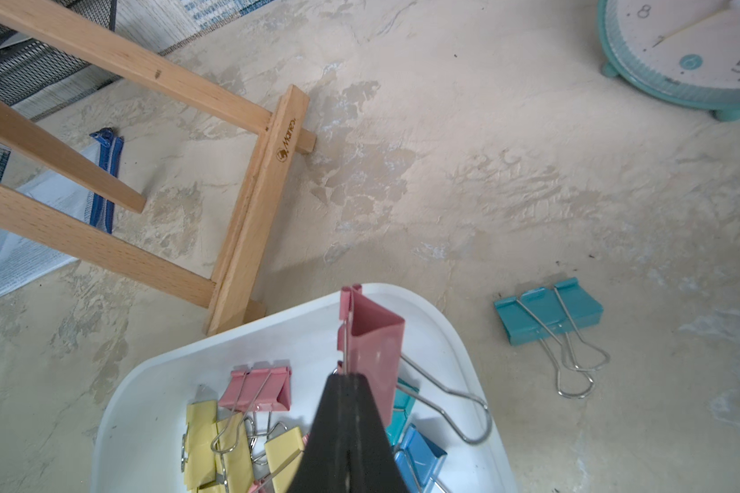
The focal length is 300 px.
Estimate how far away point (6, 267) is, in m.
0.41
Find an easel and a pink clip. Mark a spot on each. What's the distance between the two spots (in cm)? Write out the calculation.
Easel: at (97, 45), depth ≈ 18.1 cm
Pink clip: at (272, 399), depth ≈ 21.9 cm
Gap across the image ≈ 24.0 cm
Depth gap = 21.9 - 18.1 = 3.8 cm
Straight-line distance = sqrt(gap across the image^2 + depth gap^2) = sqrt(24.0^2 + 3.8^2) = 24.3 cm
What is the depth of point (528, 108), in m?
0.24
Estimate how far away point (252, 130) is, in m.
0.26
